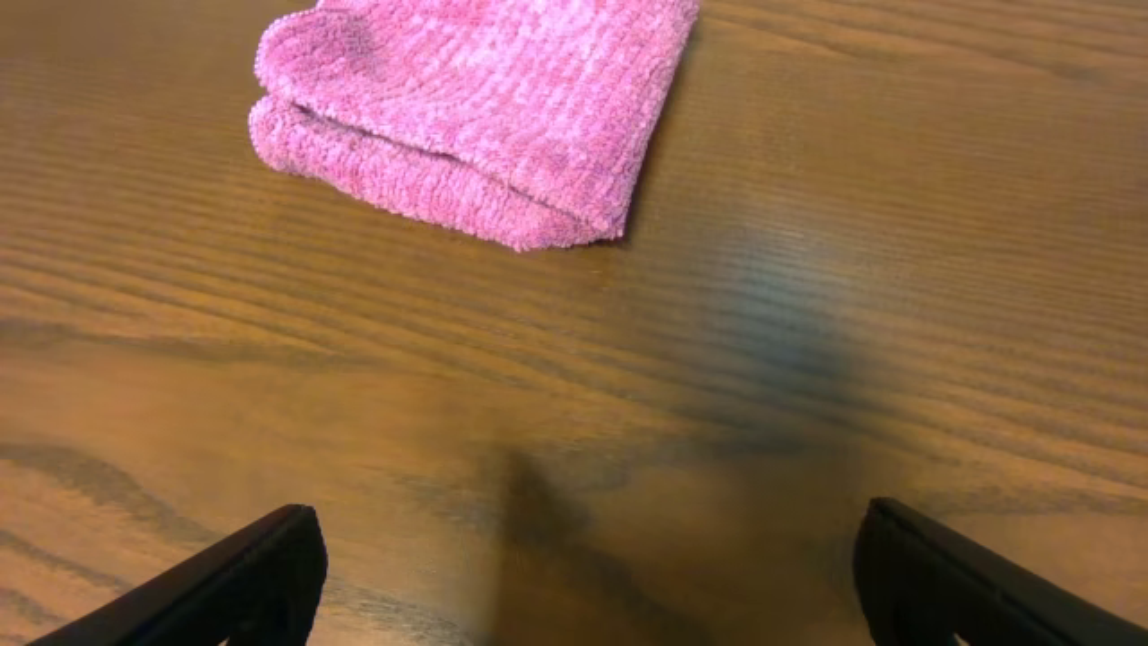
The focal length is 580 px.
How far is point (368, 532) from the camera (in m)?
0.173
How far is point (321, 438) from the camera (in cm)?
18.7
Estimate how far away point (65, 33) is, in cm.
29.3
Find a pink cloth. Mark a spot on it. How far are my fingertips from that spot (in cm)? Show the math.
Where the fingertips would meet: pixel (573, 530), depth ≈ 9.5 cm
Pink cloth: pixel (469, 108), depth ≈ 21.3 cm
Forward = object depth - fingertip depth = 21.3 - 9.5 = 11.8 cm
Right of the fingertips ≈ -3.9 cm
Down from the fingertips ≈ -11.3 cm
Distance = sqrt(forward^2 + right^2 + down^2) = sqrt(11.8^2 + (-3.9)^2 + (-11.3)^2) = 16.8 cm
